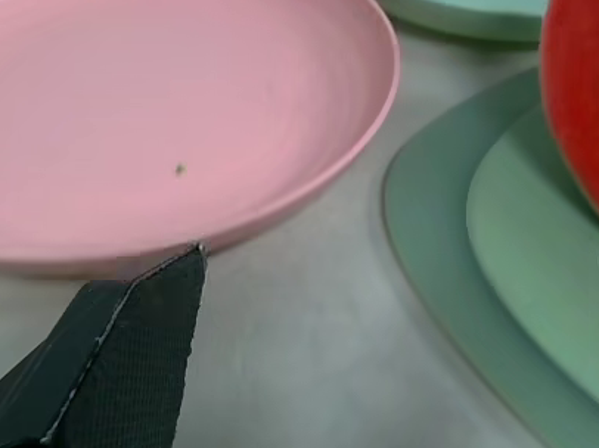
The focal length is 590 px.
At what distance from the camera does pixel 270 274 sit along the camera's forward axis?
177 millimetres

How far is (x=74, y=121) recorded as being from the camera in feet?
0.72

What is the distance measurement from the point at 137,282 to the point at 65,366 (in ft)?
0.05

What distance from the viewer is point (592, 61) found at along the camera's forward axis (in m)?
0.17

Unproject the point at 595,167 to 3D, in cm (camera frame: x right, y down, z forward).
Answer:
(9.0, -1.7, 17.0)

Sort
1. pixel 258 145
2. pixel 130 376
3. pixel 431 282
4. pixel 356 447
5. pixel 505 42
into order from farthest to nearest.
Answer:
1. pixel 505 42
2. pixel 258 145
3. pixel 431 282
4. pixel 356 447
5. pixel 130 376

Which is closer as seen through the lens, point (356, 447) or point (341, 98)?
point (356, 447)

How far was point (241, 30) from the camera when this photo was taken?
25.3cm

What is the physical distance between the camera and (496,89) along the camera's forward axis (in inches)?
8.99

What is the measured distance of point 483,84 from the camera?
23.4 centimetres

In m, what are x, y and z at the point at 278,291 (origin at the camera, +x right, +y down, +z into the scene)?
(-0.006, 0.020, 0.174)

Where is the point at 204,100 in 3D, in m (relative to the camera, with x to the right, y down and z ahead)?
(-0.036, -0.047, 0.226)

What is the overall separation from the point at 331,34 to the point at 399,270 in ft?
0.38

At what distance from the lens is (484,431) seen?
5.71 inches

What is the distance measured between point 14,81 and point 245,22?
95 mm

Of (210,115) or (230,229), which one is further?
(210,115)

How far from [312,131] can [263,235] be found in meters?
0.05

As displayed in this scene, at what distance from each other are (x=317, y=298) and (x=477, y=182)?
0.07m

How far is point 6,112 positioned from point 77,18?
0.06 m

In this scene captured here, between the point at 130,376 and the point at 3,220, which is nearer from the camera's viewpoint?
the point at 130,376

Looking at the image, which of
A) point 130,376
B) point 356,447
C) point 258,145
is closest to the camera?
point 130,376

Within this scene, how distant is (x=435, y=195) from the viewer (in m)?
0.19

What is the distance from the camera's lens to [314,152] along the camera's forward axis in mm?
204
